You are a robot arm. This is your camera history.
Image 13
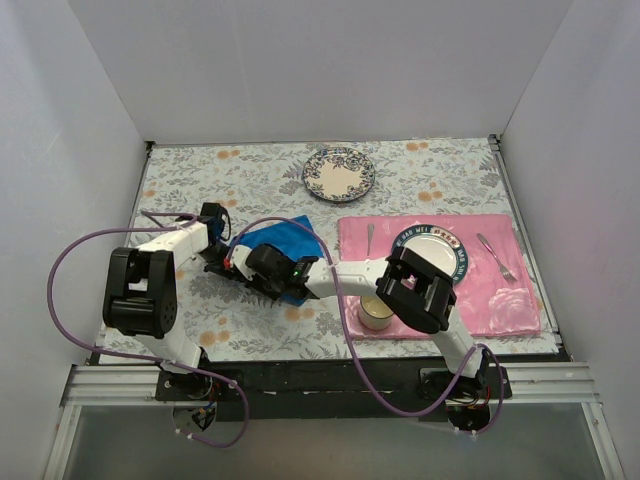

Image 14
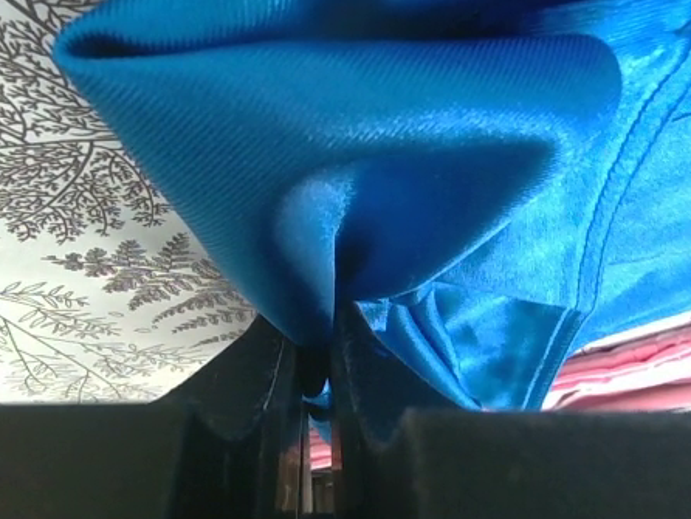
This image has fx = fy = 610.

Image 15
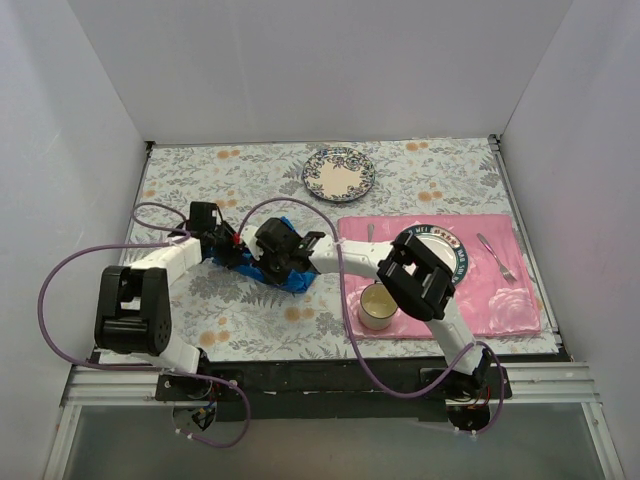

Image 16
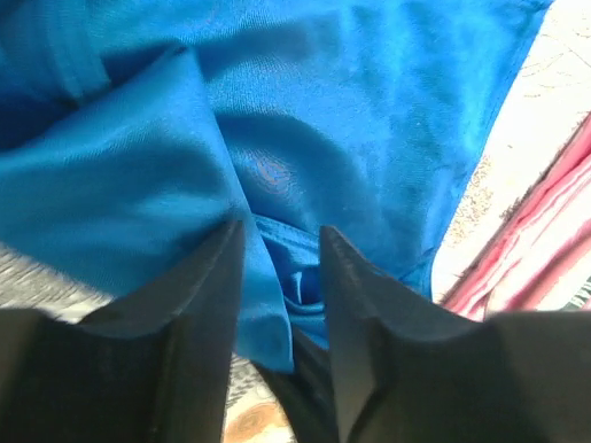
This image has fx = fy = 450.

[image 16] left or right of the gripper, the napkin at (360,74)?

To reach the napkin at (360,74), the hand has to go right.

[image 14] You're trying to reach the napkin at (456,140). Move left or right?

Compared with the jaws, the napkin at (456,140) is off to the right.

